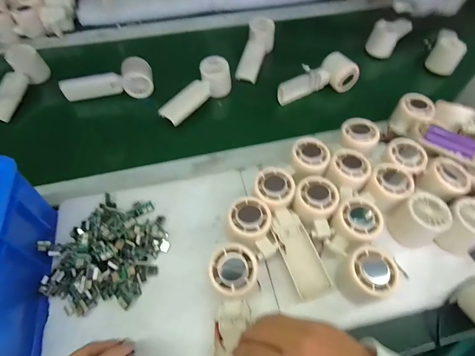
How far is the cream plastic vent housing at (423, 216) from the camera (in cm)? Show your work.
Opposite edges: (394, 239), (442, 200)
Actual span ≈ 8.4 cm
Apparent span = √((442 - 394)² + (239 - 200)²) = 62 px
Focal length ≈ 280 px
Distance = focal length × actual span / apparent span = 280 × 8.4 / 62 = 37.9 cm
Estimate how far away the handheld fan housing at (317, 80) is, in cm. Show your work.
Opposite edges: (277, 88), (359, 70)
Actual span ≈ 16.5 cm
Apparent span = √((359 - 277)² + (88 - 70)²) = 84 px
Distance = focal length × actual span / apparent span = 280 × 16.5 / 84 = 55.0 cm
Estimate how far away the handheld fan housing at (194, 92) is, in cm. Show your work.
Opposite edges: (227, 62), (172, 124)
Actual span ≈ 15.7 cm
Apparent span = √((227 - 172)² + (124 - 62)²) = 83 px
Distance = focal length × actual span / apparent span = 280 × 15.7 / 83 = 53.0 cm
